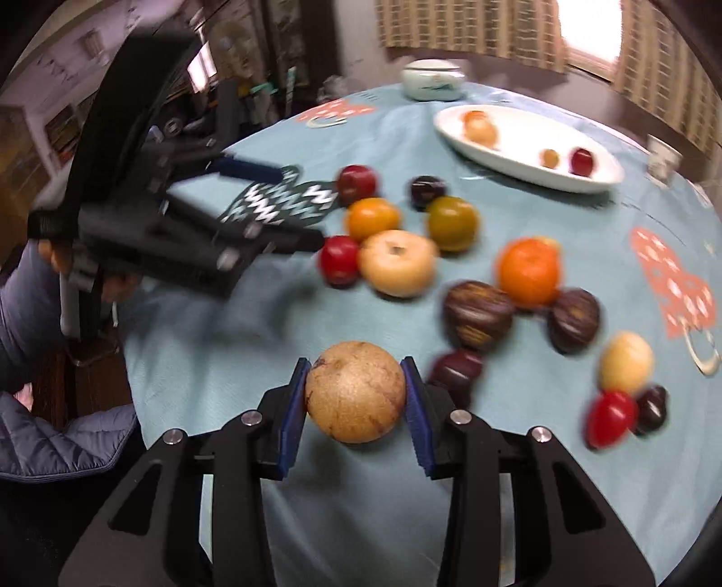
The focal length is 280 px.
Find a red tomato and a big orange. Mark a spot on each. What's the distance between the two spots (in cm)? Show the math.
Red tomato: pixel (339, 253), depth ≈ 16.9 cm
Big orange: pixel (530, 266), depth ≈ 13.8 cm
Offset in the image plane ≈ 11.1 cm
Depth offset = 16.9 − 13.8 = 3.1 cm
Distance = √(offset in the image plane² + depth offset²) = √(11.1² + 3.1²) = 11.5 cm
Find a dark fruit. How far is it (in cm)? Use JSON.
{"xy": [477, 310], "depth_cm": 12.9}
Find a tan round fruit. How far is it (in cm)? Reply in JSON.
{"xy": [354, 384], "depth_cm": 9.2}
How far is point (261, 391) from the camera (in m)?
0.141
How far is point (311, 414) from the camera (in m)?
0.096
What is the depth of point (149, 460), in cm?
4.8
